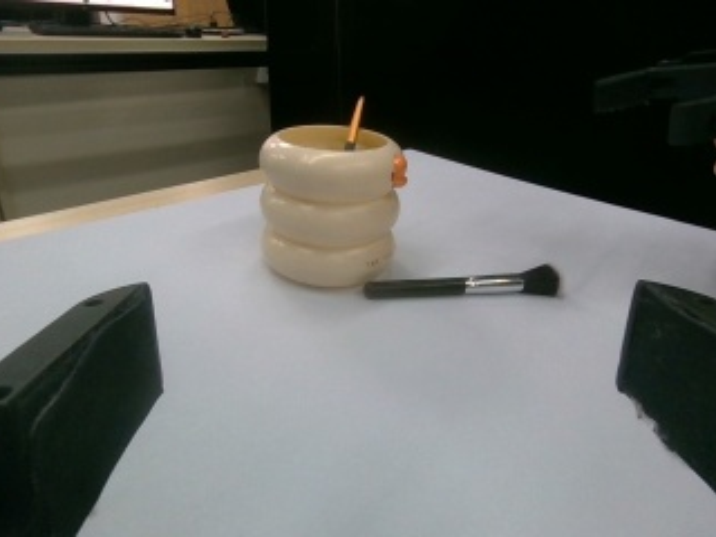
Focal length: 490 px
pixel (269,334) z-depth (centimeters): 29.7
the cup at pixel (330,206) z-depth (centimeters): 32.1
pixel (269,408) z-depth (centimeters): 24.3
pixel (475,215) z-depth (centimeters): 50.7
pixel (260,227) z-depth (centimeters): 44.0
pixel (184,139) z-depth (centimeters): 165.6
